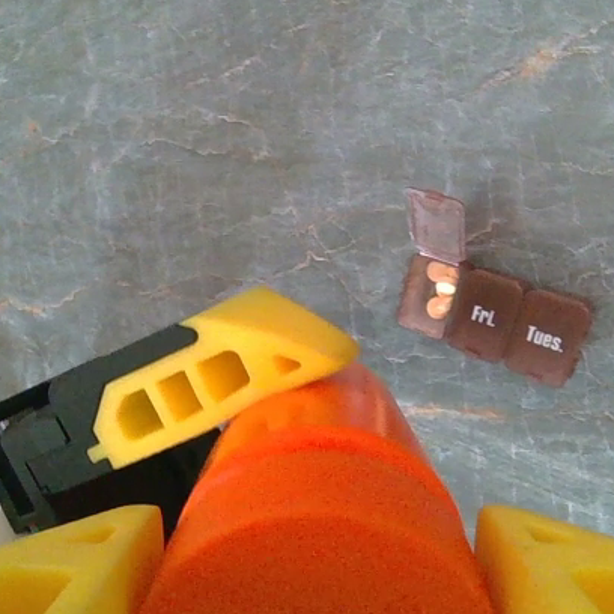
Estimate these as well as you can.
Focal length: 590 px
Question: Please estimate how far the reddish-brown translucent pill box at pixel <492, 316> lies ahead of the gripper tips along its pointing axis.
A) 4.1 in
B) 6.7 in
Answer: B

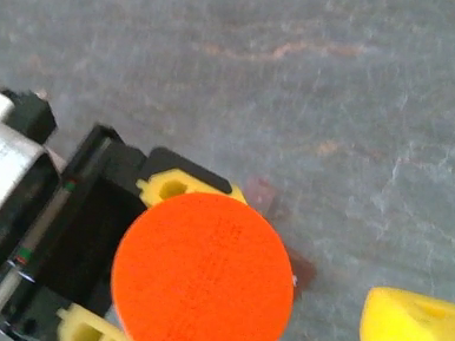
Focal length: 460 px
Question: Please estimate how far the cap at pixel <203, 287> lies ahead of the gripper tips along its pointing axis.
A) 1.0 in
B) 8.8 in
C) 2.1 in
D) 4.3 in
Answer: A

